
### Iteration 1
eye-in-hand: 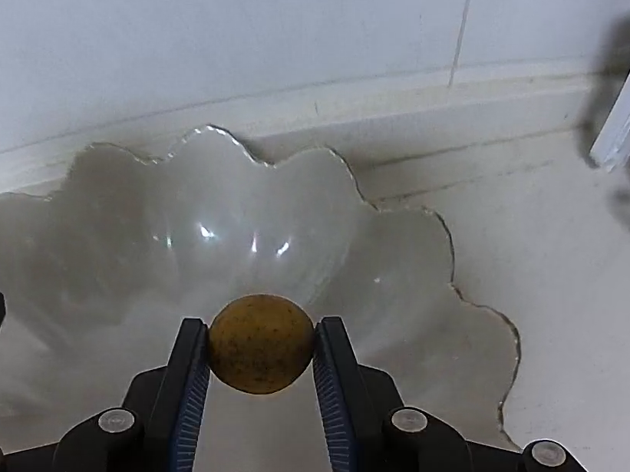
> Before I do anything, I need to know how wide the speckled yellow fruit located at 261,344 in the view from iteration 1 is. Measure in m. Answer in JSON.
{"estimate_m": 0.026}

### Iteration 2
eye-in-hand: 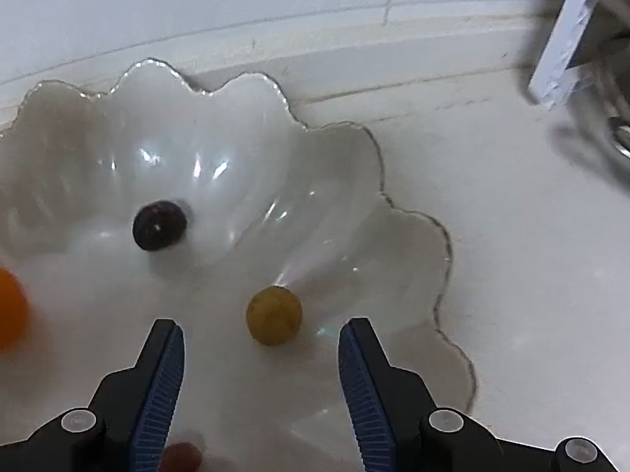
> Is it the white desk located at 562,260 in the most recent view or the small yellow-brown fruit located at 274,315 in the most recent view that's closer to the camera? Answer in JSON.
{"estimate": "small yellow-brown fruit"}
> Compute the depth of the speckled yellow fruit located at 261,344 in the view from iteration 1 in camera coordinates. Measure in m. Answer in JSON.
{"estimate_m": 0.109}
